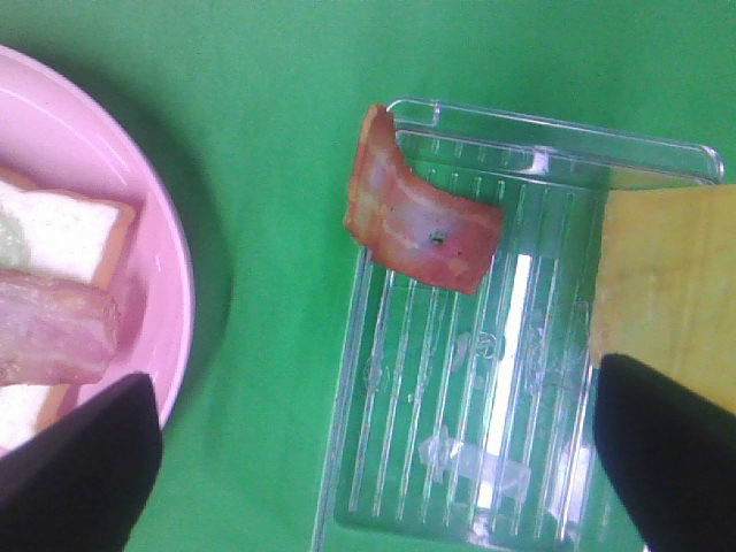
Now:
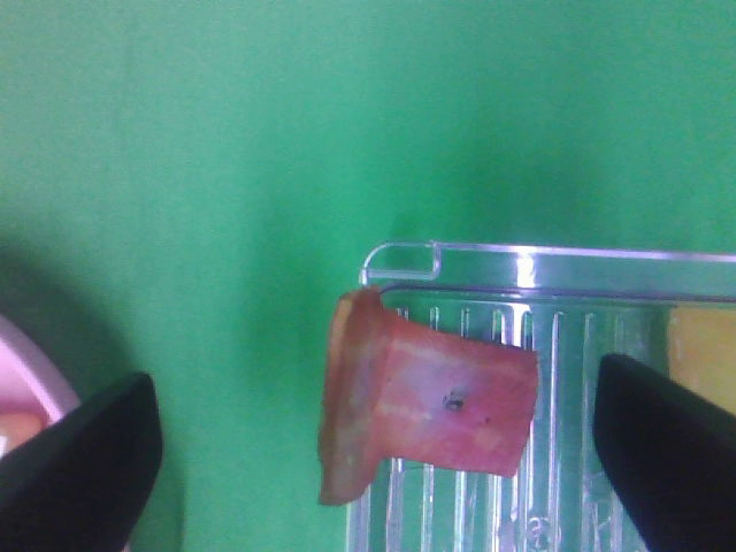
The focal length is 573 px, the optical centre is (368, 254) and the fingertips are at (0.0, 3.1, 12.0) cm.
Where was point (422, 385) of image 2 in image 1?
[415, 224]
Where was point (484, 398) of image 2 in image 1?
[459, 238]
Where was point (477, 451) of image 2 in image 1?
[449, 274]
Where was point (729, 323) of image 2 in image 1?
[651, 201]
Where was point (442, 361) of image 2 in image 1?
[431, 209]
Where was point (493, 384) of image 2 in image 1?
[467, 229]
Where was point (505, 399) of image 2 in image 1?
[474, 240]
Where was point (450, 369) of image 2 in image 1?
[437, 215]
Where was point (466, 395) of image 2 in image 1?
[446, 235]
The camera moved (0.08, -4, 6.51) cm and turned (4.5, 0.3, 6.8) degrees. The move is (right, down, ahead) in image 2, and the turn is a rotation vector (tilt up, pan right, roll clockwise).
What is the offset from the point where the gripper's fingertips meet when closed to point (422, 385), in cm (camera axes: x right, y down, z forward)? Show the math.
In image 1: (415, 224)
Lens distortion: small
Corrected for the turn = (415, 224) rotated by (-4.5, -0.3, -6.8) degrees = (411, 264)
Disparity in y = 264 − 385 = -121 px
Pixels from centre = 264 − 254 = 10 px
Depth = (focal length × move down − pixels from centre × move ahead) ÷ disparity = (573 × (-4) − 10 × 6.51) ÷ (-121) = (-2292 − 65.1) ÷ (-121) = -2357.1 ÷ (-121) = 19.5 cm
Right of the camera = (x − centre x) × depth ÷ focal length = (422 − 368) × 19.5 ÷ 573 = 1.8 cm
Down from the camera = (y − centre y) × depth ÷ focal length = (385 − 254) × 19.5 ÷ 573 = 4.5 cm
From the fingertips = (right, down, depth) − fingertips = (1.8, 4.5, 19.5) − (0.0, 3.1, 12.0) = (1.8, 1.4, 7.5) cm
Between the fingers? no
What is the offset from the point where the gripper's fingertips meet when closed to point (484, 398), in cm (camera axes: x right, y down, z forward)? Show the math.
In image 1: (459, 238)
Lens distortion: small
Corrected for the turn = (459, 238) rotated by (-4.5, -0.3, -6.8) degrees = (456, 272)
Disparity in y = 272 − 398 = -126 px
Pixels from centre = 272 − 254 = 18 px
Depth = (focal length × move down − pixels from centre × move ahead) ÷ disparity = (573 × (-4) − 18 × 6.51) ÷ (-126) = (-2292 − 117.18) ÷ (-126) = -2409.18 ÷ (-126) = 19.1 cm
Right of the camera = (x − centre x) × depth ÷ focal length = (484 − 368) × 19.1 ÷ 573 = 3.9 cm
Down from the camera = (y − centre y) × depth ÷ focal length = (398 − 254) × 19.1 ÷ 573 = 4.8 cm
From the fingertips = (right, down, depth) − fingertips = (3.9, 4.8, 19.1) − (0.0, 3.1, 12.0) = (3.9, 1.7, 7.1) cm
Between the fingers? no
